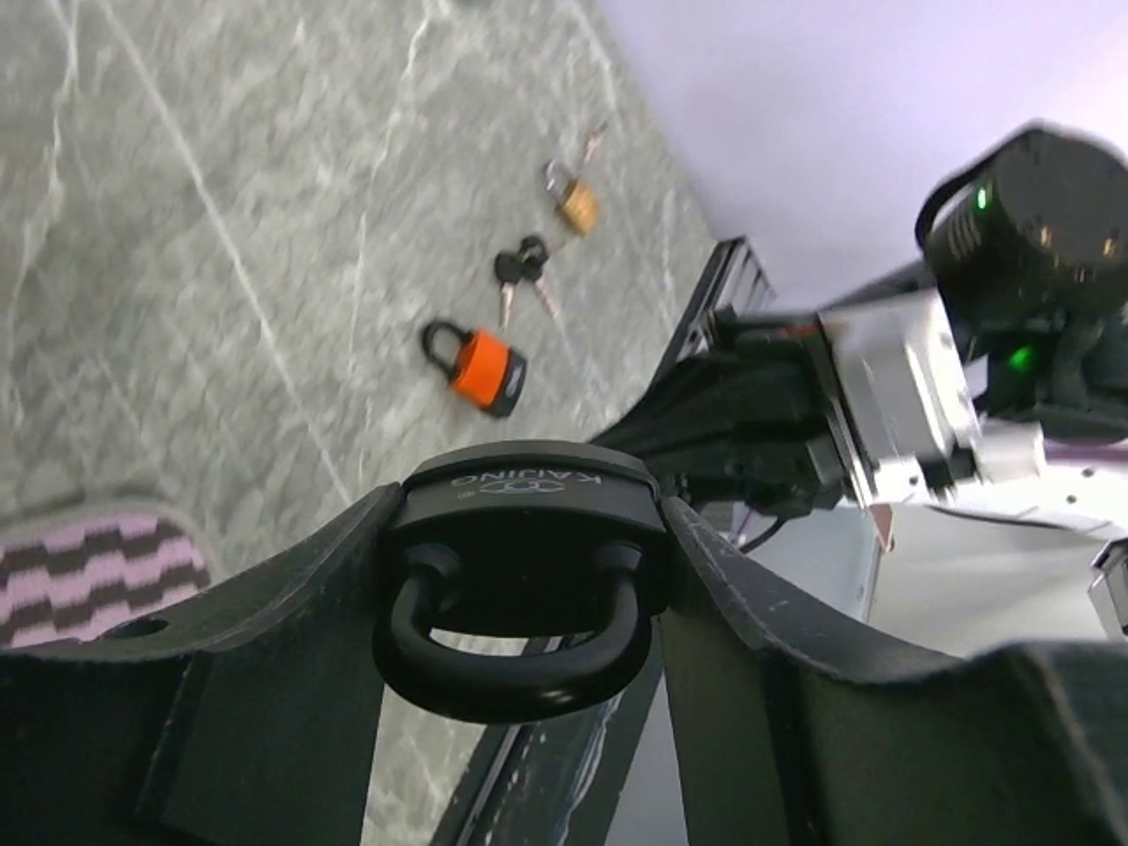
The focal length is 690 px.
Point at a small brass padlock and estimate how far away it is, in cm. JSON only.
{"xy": [577, 203], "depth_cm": 52.8}
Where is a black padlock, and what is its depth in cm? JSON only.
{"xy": [519, 538], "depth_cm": 12.4}
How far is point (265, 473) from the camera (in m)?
0.338
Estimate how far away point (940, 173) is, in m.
0.622
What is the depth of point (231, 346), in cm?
33.0
